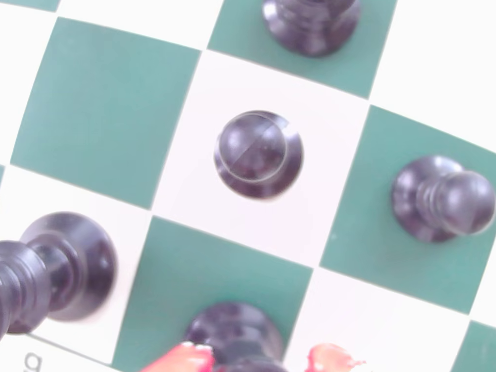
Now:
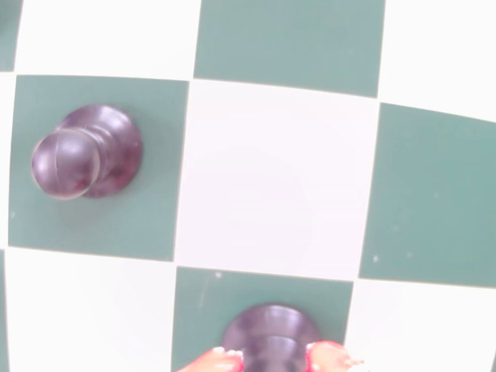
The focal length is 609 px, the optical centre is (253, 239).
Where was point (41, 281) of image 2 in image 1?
[341, 308]
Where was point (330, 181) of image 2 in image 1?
out of view
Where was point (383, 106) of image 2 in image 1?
out of view
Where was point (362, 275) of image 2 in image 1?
out of view
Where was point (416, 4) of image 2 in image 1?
out of view
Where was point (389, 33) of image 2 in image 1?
out of view
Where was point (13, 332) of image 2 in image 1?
[290, 352]
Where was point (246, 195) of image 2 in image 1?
out of view
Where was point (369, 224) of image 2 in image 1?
out of view
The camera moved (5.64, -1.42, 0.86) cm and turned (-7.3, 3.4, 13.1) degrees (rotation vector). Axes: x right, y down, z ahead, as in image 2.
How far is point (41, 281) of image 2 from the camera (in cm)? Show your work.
Match in image 1: (341, 308)
Lens distortion: too large to triangulate
Estimated depth ≈ 12.0 cm
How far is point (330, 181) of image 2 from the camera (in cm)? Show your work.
Match in image 1: out of view, so can't triangulate
Estimated depth ≈ 11.7 cm
